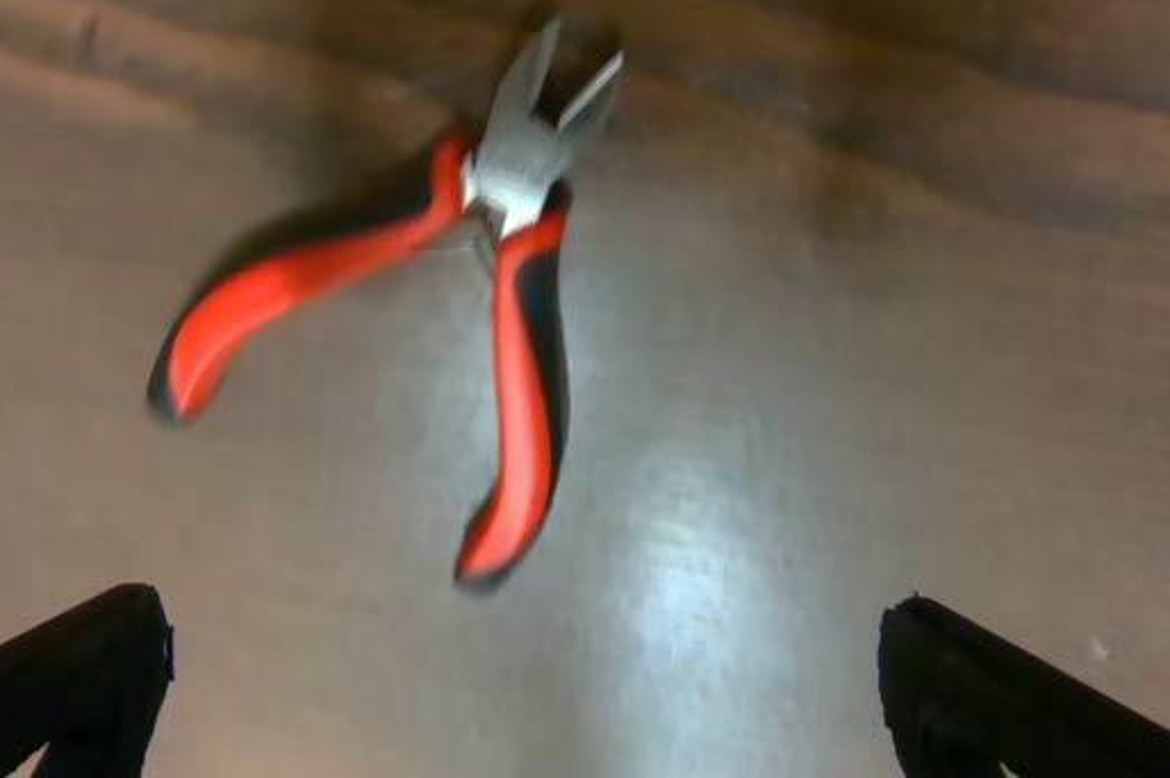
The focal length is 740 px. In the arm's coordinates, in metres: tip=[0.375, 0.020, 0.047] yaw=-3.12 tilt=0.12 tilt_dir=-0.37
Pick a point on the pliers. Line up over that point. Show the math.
Pliers: at (495, 178)
Going straight down, the gripper lands at: (557, 424)
Error right in the picture ≈ -0.011 m
Error up in the picture ≈ 0.048 m
Picture right, in the arm's axes = (cos(yaw), sin(yaw)) = (cos(-3.12), sin(-3.12)) = (-1.000, -0.022)
Picture up, in the arm's axes = (-sin(yaw), cos(yaw)) = (0.022, -1.000)
Move = error right × picture right + error up × picture up = -0.011 × (-1.000, -0.022) + 0.048 × (0.022, -1.000) = (0.012, -0.048) m
Target = tip + move = (0.375, 0.020) + (0.012, -0.048) = (0.387, -0.028) m
Distance to move = √(0.012² + (-0.048)²) = 0.049 m
Already lined up (within 0.02 m)? 0.049 ≥ 0.02, so no
